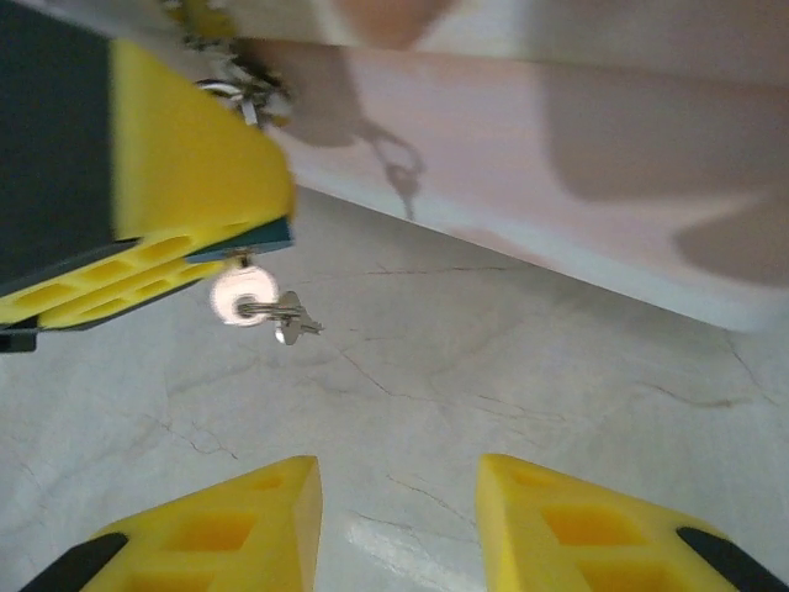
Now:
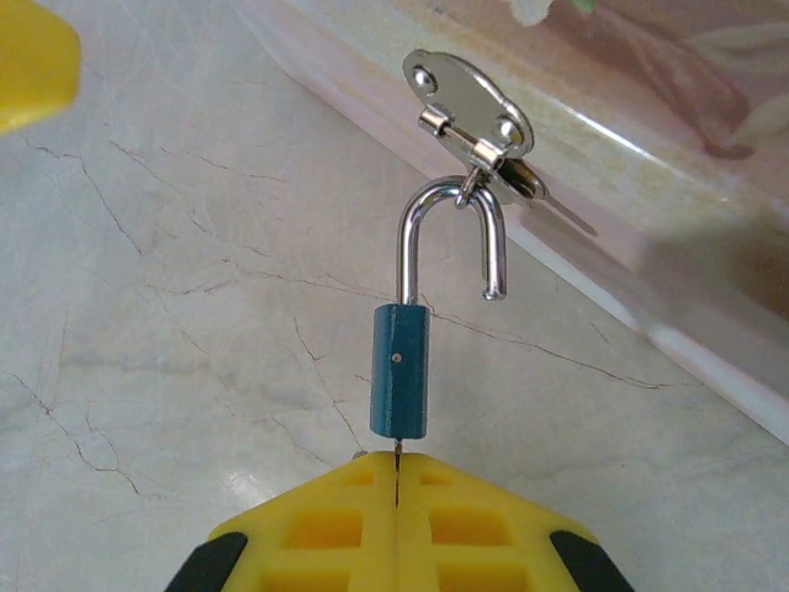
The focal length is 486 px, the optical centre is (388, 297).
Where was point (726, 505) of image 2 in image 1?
[591, 324]
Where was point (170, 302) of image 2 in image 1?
[226, 328]
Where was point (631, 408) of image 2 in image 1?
[520, 286]
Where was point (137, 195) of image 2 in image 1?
hidden
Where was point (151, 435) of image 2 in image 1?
[235, 418]
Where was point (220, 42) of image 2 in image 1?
hidden
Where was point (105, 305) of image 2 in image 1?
[186, 345]
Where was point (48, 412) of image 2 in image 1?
[168, 428]
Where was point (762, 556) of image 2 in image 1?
[619, 347]
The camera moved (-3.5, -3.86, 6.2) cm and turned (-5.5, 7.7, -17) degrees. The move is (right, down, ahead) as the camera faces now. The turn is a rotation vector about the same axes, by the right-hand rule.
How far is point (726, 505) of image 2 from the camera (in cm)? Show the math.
In image 1: (591, 324)
Lens distortion: small
Without the rotation = (591, 324) rotated by (5.5, -7.7, 17) degrees = (509, 324)
Parallax in x = 509 - 726 = -217 px
Pixels from centre = 509 - 388 = 121 px
Depth = (focal length * move right - pixels from centre * move ahead) / parallax = (486 * (-3.5) - 121 * 6.2) / (-217) = (-1701 - 750.2) / (-217) = -2451.2 / (-217) = 11.3 cm
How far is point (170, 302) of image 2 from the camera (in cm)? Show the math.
In image 1: (226, 328)
Lens distortion: small
Without the rotation = (226, 328) rotated by (5.5, -7.7, 17) degrees = (155, 221)
Parallax in y = 221 - 302 = -81 px
Pixels from centre = 221 - 297 = -76 px
Depth = (focal length * move down - pixels from centre * move ahead) / parallax = (486 * (-3.86) - (-76) * 6.2) / (-81) = (-1875.96 - (-471.2)) / (-81) = -1404.76 / (-81) = 17.3 cm
